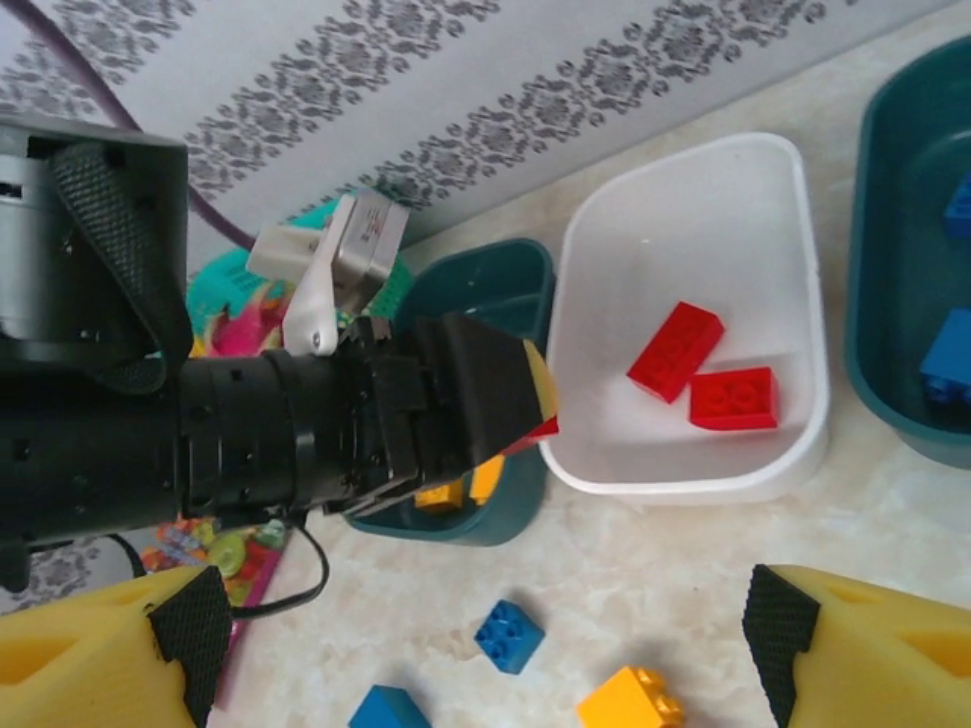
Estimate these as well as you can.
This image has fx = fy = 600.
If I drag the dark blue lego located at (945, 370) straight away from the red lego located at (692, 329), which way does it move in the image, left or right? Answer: right
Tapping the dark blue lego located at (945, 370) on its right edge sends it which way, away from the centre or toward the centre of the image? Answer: toward the centre
